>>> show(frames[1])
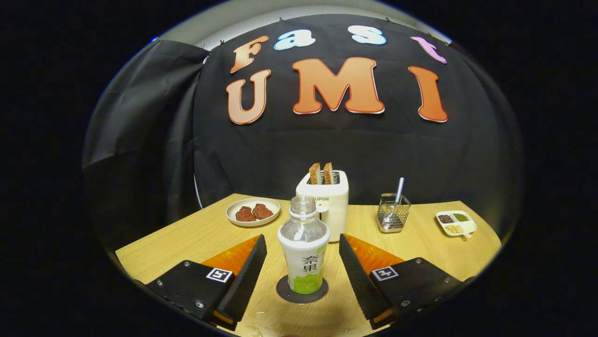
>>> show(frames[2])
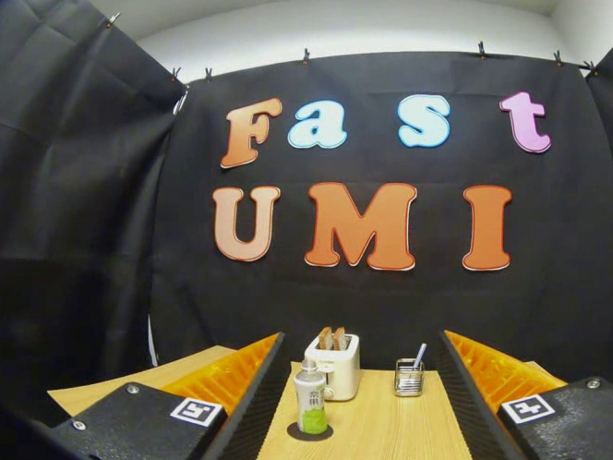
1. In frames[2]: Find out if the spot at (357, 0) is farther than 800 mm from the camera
Yes.
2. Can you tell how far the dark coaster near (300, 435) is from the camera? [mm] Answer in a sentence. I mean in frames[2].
The dark coaster near (300, 435) is at a depth of 477 mm.
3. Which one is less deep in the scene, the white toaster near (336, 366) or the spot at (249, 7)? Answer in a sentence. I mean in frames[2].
Depth-wise, of the white toaster near (336, 366) and the spot at (249, 7), the nearer is the white toaster near (336, 366).
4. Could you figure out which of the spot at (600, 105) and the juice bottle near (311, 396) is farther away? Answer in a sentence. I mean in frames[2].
Between the spot at (600, 105) and the juice bottle near (311, 396), the object deeper in the scene is the spot at (600, 105).
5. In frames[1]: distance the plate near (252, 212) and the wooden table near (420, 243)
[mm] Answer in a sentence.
The plate near (252, 212) and the wooden table near (420, 243) sit about 510 mm from each other.
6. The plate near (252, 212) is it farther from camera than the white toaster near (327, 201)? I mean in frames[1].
Yes.
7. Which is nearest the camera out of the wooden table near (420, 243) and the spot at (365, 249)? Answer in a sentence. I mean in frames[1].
Between the wooden table near (420, 243) and the spot at (365, 249), the lens is nearest to the spot at (365, 249).
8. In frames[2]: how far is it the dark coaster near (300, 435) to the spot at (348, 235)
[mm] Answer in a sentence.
The distance separating the dark coaster near (300, 435) and the spot at (348, 235) is roughly 652 mm.
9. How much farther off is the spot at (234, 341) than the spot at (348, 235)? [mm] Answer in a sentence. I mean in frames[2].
The front-to-back separation from the spot at (348, 235) back to the spot at (234, 341) is 175 mm.
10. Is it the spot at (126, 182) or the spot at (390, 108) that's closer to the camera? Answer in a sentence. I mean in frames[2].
For the spot at (126, 182) versus the spot at (390, 108), closer to the camera is the spot at (390, 108).
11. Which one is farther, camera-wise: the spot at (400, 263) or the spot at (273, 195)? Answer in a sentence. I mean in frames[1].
Between the spot at (400, 263) and the spot at (273, 195), the object deeper in the scene is the spot at (273, 195).
